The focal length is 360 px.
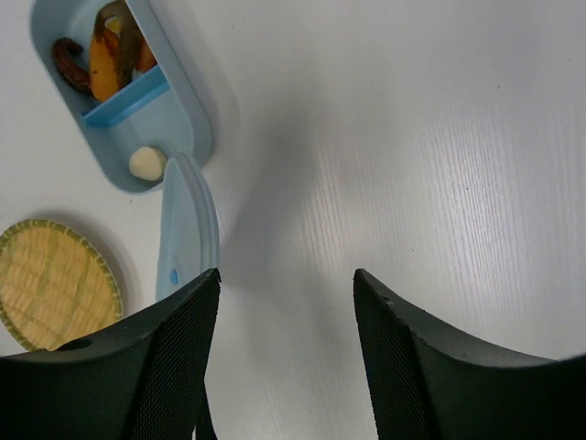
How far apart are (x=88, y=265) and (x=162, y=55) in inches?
9.20

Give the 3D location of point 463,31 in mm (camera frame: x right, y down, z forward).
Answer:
(129, -144, 267)

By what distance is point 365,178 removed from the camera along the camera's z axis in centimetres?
30.9

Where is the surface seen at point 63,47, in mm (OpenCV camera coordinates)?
(-205, -157, 317)

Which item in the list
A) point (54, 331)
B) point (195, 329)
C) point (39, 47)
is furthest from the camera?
point (54, 331)

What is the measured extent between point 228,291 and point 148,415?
29.5 cm

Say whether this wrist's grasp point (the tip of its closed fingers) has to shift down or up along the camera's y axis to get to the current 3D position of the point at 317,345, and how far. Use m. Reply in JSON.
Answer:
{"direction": "down", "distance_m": 0.101}

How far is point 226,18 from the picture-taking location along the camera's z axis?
0.305 meters

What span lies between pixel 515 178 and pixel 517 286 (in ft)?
0.300

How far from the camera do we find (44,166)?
1.262ft

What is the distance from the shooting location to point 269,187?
331 mm

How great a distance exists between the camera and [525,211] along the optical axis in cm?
28.4

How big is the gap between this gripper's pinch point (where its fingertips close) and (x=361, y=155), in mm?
185

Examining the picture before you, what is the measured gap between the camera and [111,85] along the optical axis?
316mm

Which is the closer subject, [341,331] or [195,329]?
[195,329]

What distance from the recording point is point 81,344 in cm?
7.3

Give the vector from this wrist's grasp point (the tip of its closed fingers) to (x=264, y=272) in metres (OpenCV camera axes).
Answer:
(-0.024, 0.028, 0.203)

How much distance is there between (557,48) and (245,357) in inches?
14.98

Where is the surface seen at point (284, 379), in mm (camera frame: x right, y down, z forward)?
(-9, 163, 374)

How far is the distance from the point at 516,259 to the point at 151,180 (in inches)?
12.93

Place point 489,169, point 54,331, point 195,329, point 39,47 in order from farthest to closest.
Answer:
point 54,331, point 39,47, point 489,169, point 195,329

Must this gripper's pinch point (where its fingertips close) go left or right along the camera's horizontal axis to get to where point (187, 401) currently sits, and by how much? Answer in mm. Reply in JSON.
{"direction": "left", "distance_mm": 26}

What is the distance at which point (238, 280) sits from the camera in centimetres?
36.0

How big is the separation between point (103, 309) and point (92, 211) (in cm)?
10.9

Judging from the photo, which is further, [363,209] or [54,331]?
[54,331]

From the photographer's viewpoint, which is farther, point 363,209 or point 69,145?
point 69,145

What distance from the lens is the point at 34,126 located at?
377 mm
